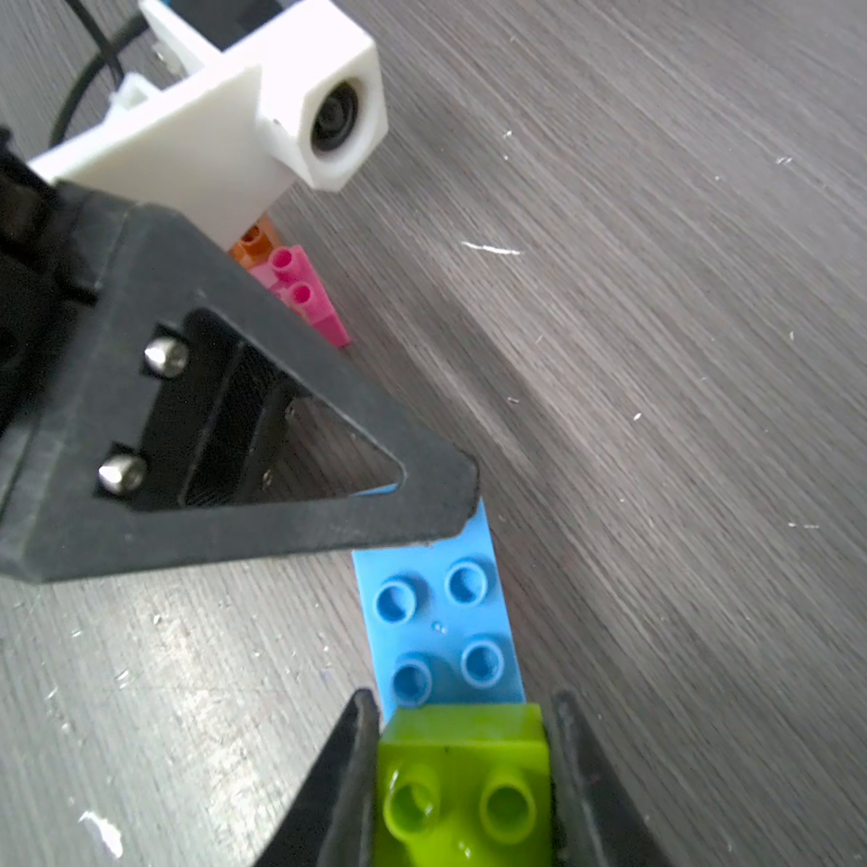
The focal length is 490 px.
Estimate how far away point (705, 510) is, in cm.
15.2
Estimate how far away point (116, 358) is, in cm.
8.3
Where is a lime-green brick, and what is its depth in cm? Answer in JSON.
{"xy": [462, 808], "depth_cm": 8.2}
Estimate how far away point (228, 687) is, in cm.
14.5
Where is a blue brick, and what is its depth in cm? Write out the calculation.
Position in the image: (428, 588)
Edge pixels: (367, 630), (503, 601)
Size in pixels = √((503 − 367)² + (630 − 601)²) = 139 px
Physical size ≈ 3.1 cm
Distance = focal length × physical size / size in pixels = 490 × 3.1 / 139 = 10.9 cm
